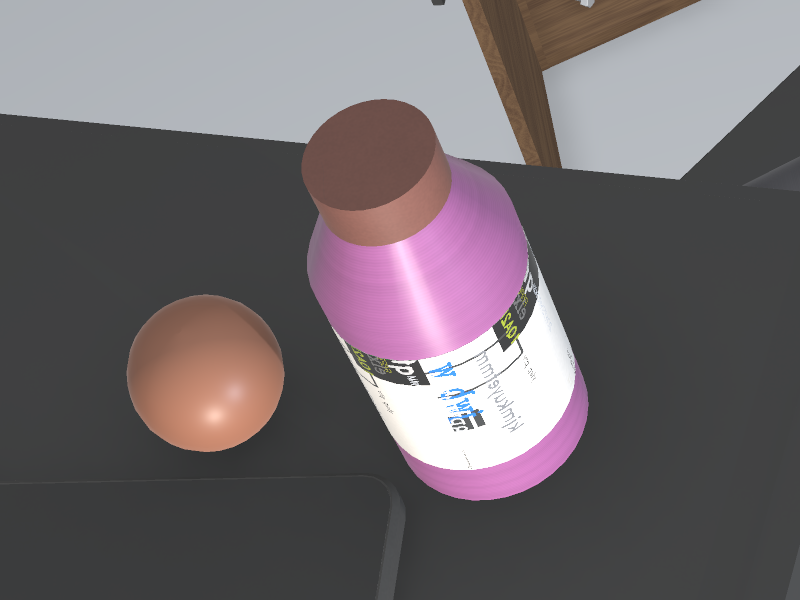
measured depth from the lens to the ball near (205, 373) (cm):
55.5
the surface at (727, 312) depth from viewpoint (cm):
56.4
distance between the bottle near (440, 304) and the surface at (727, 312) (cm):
10.3
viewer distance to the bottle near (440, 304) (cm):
49.2
